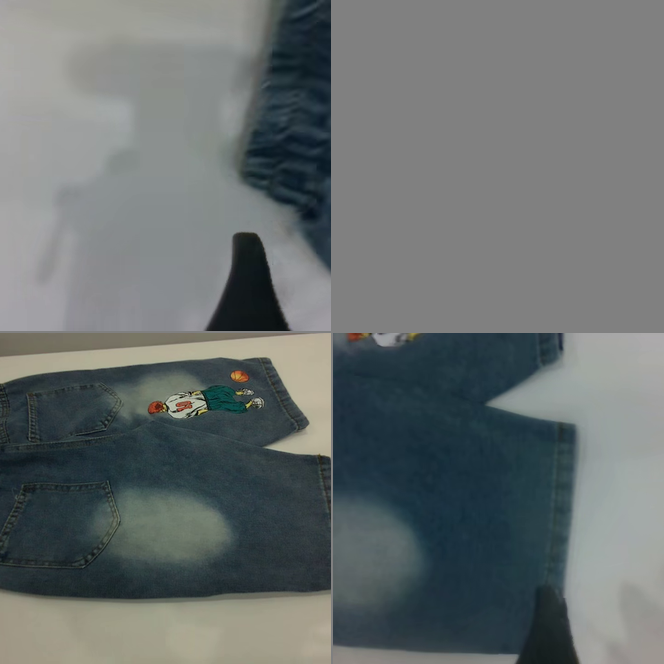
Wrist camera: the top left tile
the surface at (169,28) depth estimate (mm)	237
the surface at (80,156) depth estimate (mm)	251
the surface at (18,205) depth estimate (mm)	254
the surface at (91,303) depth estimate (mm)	258
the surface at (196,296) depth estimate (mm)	267
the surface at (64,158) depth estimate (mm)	251
